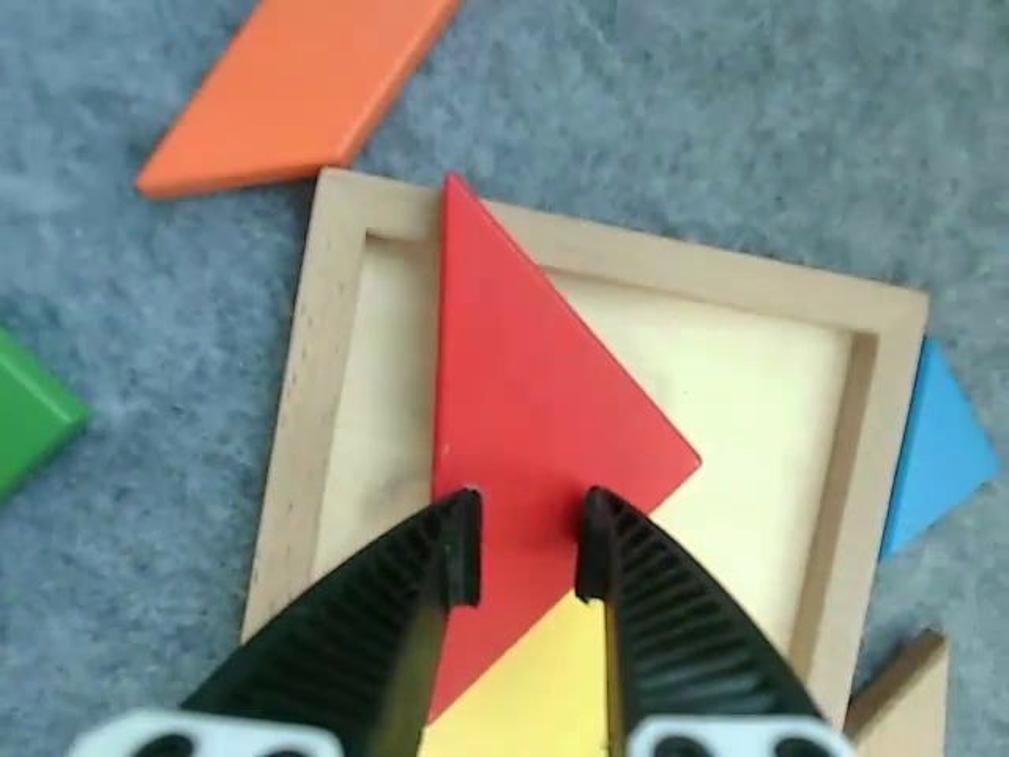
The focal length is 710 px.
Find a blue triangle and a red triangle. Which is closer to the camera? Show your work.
Blue triangle: pixel (948, 456), depth ≈ 14.9 cm
Red triangle: pixel (544, 418), depth ≈ 12.7 cm
Depths: 12.7 < 14.9
Closer to the camera: red triangle
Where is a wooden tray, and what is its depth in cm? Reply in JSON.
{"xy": [779, 363], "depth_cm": 14.9}
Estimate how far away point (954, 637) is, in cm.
16.4
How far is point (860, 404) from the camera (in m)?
0.146
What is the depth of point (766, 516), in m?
0.152
